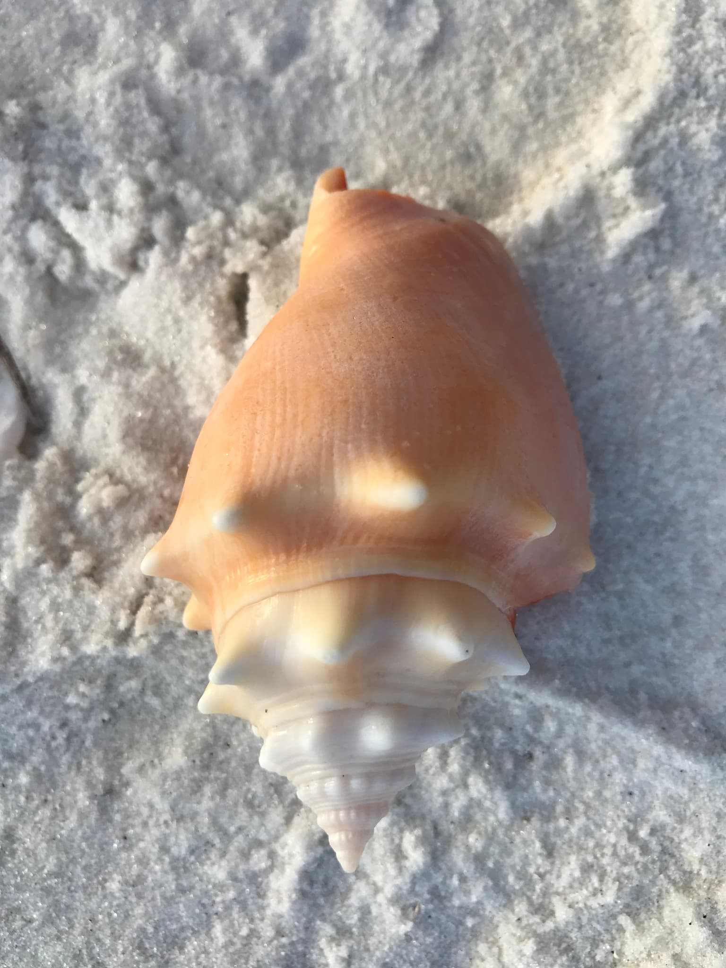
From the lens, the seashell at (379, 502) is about 11 cm away.
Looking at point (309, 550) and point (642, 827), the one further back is point (642, 827).
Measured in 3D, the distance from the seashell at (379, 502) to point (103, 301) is 7 cm.
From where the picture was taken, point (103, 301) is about 16 cm away.
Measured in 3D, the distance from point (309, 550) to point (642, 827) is 7 cm.
